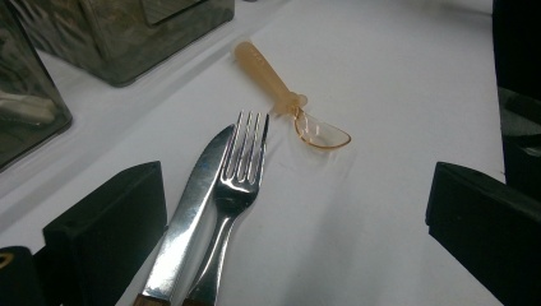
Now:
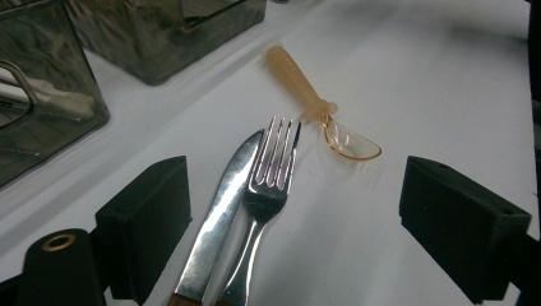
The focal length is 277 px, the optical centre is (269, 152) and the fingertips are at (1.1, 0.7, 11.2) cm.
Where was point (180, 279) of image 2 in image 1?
[147, 280]
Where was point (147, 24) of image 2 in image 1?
[106, 23]
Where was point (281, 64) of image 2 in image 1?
[250, 60]
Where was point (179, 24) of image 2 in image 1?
[142, 23]
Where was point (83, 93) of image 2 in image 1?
[41, 96]
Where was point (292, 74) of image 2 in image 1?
[262, 69]
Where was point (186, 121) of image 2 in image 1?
[154, 121]
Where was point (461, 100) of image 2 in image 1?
[431, 86]
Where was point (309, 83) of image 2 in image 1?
[278, 77]
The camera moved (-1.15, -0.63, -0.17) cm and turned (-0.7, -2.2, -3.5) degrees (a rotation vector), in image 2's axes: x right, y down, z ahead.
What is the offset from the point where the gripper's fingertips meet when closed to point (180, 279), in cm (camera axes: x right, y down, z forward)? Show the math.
In image 1: (147, 280)
Lens distortion: small
Corrected for the turn = (147, 280) rotated by (0.7, 2.2, 3.5) degrees = (153, 267)
Shift in x = 153 - 180 = -27 px
Pixels from centre = 153 - 269 = -116 px
Depth = (focal length · move right - pixels from centre · move ahead) / shift = (277 · (-1.15) - (-116) · (-0.17)) / (-27) = (-318.55 - 19.72) / (-27) = -338.27 / (-27) = 12.5 cm
Right of the camera = (x - centre x) · depth / focal length = (180 - 269) · 12.5 / 277 = -4.0 cm
Down from the camera = (y - centre y) · depth / focal length = (279 - 152) · 12.5 / 277 = 5.7 cm
From the fingertips = (right, down, depth) - fingertips = (-4.0, 5.7, 12.5) - (1.1, 0.7, 11.2) = (-5.1, 5.0, 1.3) cm
Between the fingers? no
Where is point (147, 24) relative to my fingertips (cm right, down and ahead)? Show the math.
In image 1: (106, 23)
Lens distortion: small
Corrected for the turn = (106, 23) rotated by (0.7, 2.2, 3.5) degrees = (127, 12)
Shift in x = 127 - 147 = -20 px
Pixels from centre = 127 - 269 = -142 px
Depth = (focal length · move right - pixels from centre · move ahead) / shift = (277 · (-1.15) - (-142) · (-0.17)) / (-20) = (-318.55 - 24.14) / (-20) = -342.69 / (-20) = 17.1 cm
Right of the camera = (x - centre x) · depth / focal length = (147 - 269) · 17.1 / 277 = -7.5 cm
Down from the camera = (y - centre y) · depth / focal length = (24 - 152) · 17.1 / 277 = -7.9 cm
From the fingertips = (right, down, depth) - fingertips = (-7.5, -7.9, 17.1) - (1.1, 0.7, 11.2) = (-8.6, -8.6, 5.9) cm
Between the fingers? no
